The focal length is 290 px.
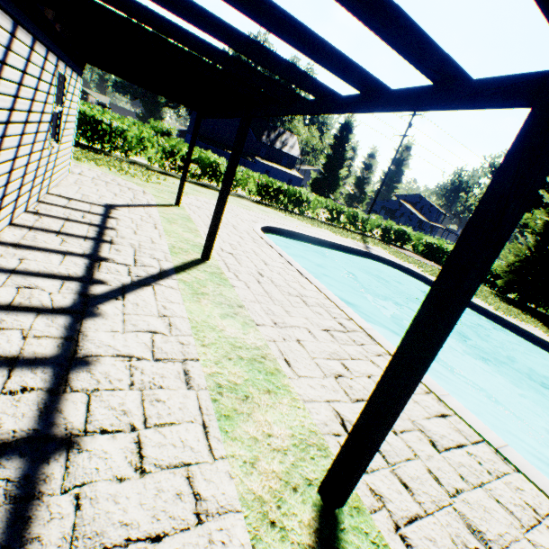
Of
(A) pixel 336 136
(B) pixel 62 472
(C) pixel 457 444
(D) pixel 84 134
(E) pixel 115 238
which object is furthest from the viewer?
(A) pixel 336 136

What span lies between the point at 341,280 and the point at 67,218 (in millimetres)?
13390

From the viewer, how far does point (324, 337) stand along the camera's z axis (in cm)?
472

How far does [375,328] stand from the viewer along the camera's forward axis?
45.7 ft

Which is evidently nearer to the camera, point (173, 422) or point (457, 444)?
point (173, 422)

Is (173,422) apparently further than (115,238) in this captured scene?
No

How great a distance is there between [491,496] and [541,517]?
1.65 feet

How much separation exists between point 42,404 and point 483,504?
12.8 feet

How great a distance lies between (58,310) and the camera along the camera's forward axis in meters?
3.14

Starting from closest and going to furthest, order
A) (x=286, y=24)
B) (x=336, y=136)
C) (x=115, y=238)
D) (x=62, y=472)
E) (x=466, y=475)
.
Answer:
1. (x=62, y=472)
2. (x=286, y=24)
3. (x=466, y=475)
4. (x=115, y=238)
5. (x=336, y=136)

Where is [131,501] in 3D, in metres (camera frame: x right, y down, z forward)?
(-0.87, 1.39, 1.80)

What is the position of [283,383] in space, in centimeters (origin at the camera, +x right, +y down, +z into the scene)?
(11, 125, 331)

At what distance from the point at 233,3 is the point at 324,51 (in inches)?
30.5

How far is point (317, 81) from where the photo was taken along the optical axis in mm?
3146

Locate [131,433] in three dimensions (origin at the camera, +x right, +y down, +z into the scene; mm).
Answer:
(-1064, 1187, 2188)

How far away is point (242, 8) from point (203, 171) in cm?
1724

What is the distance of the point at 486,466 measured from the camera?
10.5 ft

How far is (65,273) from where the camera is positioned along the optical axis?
151 inches

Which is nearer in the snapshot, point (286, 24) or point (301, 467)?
point (286, 24)

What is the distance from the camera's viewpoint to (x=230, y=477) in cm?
214

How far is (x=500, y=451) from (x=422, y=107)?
3998mm

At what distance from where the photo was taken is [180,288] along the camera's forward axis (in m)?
4.56

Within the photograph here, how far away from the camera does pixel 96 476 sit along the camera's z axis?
186 cm
